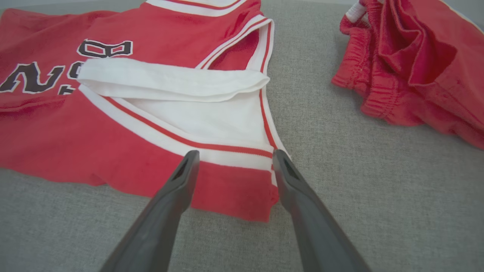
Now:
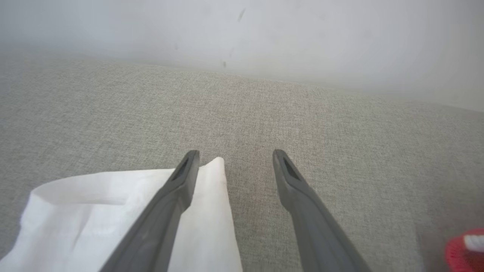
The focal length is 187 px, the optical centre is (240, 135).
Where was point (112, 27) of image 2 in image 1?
out of view
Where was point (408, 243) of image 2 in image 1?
[321, 28]
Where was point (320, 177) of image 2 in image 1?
[273, 11]
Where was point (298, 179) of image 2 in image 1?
on the gripper
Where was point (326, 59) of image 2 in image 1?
out of view
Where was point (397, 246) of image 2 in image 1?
[315, 29]
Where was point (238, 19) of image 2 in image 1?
out of view
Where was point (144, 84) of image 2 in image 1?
out of view
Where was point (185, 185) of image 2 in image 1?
on the gripper
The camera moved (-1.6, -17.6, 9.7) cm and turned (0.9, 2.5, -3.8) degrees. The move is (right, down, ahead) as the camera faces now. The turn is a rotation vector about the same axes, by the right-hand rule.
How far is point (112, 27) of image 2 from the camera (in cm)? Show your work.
Match in image 1: out of view, so can't triangulate
Estimated depth ≈ 30.3 cm
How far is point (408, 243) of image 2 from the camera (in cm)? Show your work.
Match in image 1: (321, 28)
Lens distortion: too large to triangulate
Estimated depth ≈ 11.0 cm
